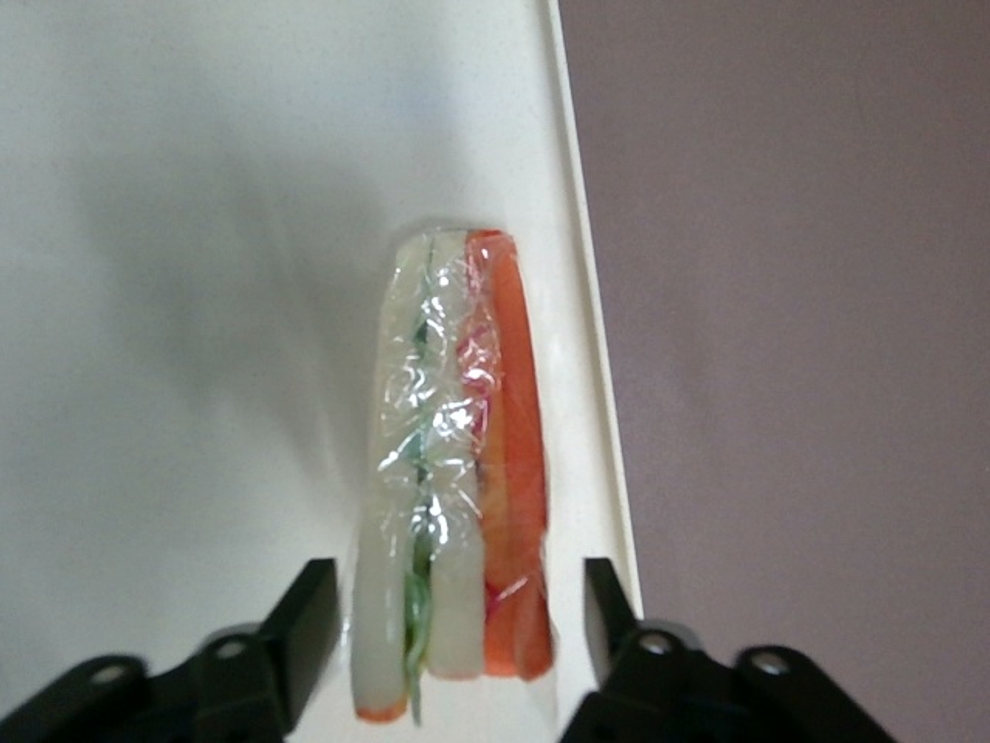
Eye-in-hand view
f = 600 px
claw tip to the wrapped sandwich seen at (457, 479) distance: 2.6 centimetres.
